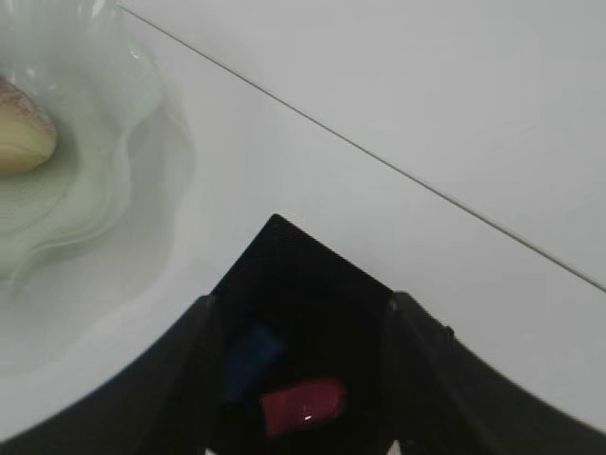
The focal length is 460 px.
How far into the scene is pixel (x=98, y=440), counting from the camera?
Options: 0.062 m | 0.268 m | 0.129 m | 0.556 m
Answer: 0.062 m
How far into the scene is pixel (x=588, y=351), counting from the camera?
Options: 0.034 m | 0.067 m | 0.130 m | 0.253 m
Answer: 0.253 m
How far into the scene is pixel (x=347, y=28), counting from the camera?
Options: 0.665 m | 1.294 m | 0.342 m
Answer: 0.342 m
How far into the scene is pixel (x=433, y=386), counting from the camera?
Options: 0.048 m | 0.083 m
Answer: 0.083 m
